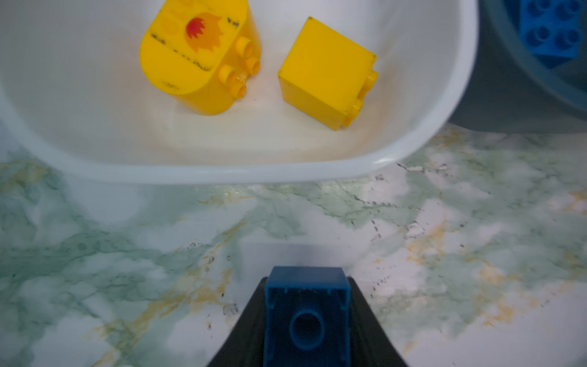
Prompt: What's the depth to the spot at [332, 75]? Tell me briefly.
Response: It's roughly 99 mm from the lens.

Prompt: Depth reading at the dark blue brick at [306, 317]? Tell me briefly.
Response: Maybe 77 mm.

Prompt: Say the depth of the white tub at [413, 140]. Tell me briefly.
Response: Maybe 65 mm.

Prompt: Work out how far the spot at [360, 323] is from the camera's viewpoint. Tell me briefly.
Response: I'd estimate 68 mm.

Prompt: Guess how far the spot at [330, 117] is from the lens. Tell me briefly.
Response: The spot at [330, 117] sits about 112 mm away.

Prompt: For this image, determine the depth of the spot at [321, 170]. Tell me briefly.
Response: Maybe 65 mm.

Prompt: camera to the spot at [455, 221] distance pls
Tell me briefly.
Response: The depth is 130 mm.

